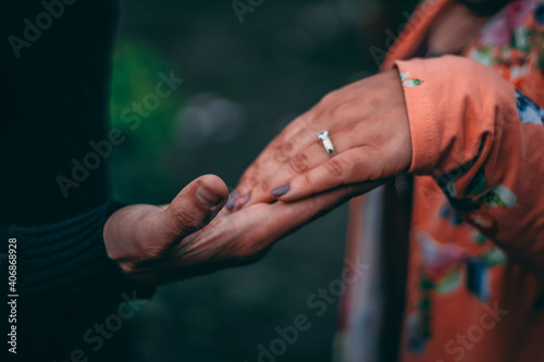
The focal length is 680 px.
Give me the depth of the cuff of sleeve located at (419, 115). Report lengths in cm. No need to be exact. 53 cm
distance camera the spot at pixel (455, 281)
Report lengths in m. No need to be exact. 0.70 m
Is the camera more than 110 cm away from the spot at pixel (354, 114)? no
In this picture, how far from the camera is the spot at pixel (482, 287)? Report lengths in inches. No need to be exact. 27 in
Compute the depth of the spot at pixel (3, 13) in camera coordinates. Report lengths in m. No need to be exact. 0.56 m
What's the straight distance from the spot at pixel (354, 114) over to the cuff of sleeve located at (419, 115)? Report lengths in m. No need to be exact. 0.06 m
